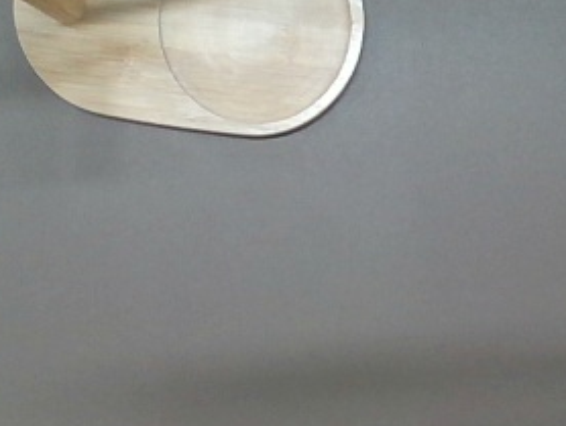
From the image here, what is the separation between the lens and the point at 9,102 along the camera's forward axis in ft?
1.76

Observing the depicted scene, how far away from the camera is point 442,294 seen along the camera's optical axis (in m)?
0.52

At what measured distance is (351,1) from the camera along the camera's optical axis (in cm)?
50.9

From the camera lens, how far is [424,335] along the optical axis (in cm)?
51.6

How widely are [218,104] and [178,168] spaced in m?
0.05

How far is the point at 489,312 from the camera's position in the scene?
0.51 m

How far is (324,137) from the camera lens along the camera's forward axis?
1.704 feet

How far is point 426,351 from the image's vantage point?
0.52 metres

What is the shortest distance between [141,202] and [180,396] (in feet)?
0.43

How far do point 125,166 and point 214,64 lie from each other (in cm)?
8.7

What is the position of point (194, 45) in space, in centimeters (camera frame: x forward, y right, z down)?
(52.1, -5.5, -10.3)

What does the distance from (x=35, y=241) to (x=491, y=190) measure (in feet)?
0.99

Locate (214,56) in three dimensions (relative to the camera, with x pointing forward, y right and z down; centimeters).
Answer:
(52.0, -4.2, -9.7)

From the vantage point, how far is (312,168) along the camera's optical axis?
521mm

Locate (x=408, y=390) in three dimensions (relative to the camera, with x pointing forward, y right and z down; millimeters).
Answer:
(518, 84, 119)

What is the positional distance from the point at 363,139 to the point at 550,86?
124 mm

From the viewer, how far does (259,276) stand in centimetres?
52.4

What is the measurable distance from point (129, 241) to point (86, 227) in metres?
0.03
